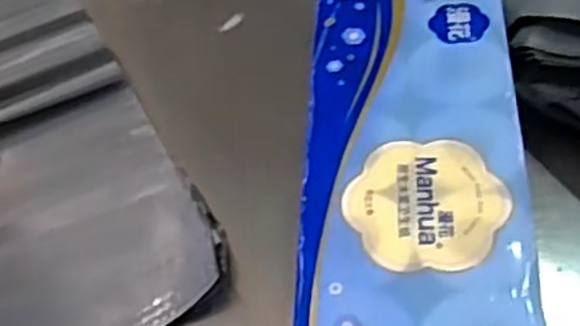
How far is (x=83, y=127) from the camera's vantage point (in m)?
0.95

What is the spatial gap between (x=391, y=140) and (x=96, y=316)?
0.34 metres

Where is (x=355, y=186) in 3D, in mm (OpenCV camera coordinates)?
(62, 22, 733)

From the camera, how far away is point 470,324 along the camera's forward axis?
639 mm

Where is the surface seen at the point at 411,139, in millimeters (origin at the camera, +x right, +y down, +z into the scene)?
(119, -23, 760)

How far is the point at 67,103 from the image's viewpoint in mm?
977

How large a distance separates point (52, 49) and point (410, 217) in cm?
56.1

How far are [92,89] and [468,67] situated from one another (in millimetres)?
470

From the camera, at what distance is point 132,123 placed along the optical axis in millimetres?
939

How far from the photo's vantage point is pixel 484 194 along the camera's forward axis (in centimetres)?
71.0

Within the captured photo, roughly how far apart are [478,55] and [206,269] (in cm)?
35.8

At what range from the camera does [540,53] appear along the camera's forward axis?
2.898 ft

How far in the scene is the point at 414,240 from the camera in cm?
69.2

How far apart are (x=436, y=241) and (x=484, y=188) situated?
0.235ft

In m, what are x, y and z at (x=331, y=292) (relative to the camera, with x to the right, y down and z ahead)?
(0.036, 0.111, 0.669)

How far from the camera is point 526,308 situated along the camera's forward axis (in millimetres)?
649

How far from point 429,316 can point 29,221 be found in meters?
0.47

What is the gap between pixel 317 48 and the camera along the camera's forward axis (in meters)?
0.86
